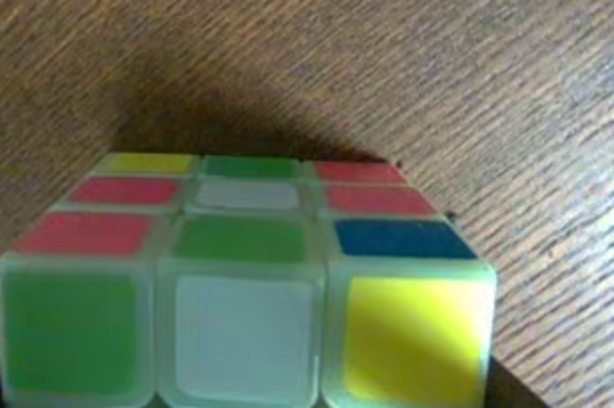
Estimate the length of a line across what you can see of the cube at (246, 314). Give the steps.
Physical size ≈ 1.8 cm
Edges: (158, 311), (322, 317)
Size in pixels = √((322 − 158)² + (317 − 311)²) = 164 px
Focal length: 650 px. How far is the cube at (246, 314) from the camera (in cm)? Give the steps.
Depth = focal length × physical size / size in pixels = 650 × 1.8 / 164 = 7.1 cm
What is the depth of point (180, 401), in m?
0.074
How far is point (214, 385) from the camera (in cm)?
7.4
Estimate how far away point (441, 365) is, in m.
0.072
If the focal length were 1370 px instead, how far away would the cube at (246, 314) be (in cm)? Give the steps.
Depth = focal length × physical size / size in pixels = 1370 × 1.8 / 164 = 15.0 cm
